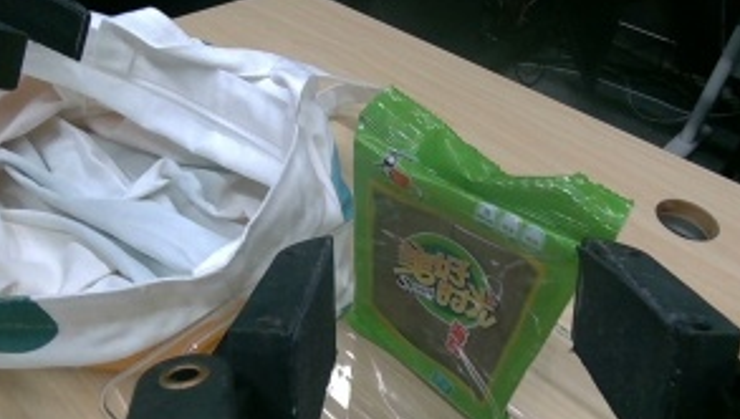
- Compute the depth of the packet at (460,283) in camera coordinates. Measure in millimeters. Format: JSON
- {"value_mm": 236}
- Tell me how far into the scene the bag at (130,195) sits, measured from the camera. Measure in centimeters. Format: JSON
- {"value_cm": 36.9}
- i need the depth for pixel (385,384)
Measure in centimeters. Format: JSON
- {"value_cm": 29.5}
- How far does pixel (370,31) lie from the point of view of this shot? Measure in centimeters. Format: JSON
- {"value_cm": 62.9}
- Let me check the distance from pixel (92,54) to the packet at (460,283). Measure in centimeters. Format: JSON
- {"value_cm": 30.6}
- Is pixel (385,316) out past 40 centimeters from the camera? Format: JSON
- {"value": false}
